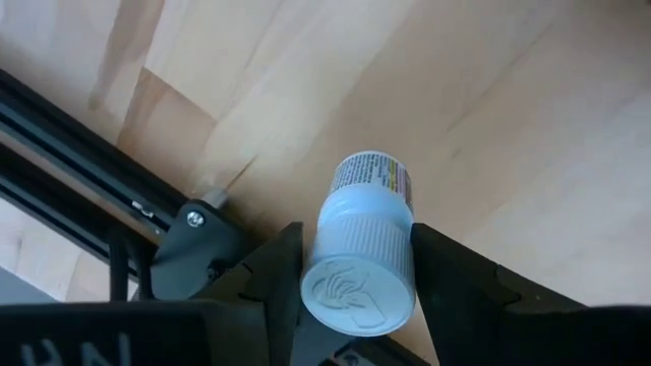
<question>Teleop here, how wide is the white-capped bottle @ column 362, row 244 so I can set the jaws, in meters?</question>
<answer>approx. 0.029 meters</answer>
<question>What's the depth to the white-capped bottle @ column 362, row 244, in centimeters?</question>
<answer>approx. 9.0 centimeters</answer>
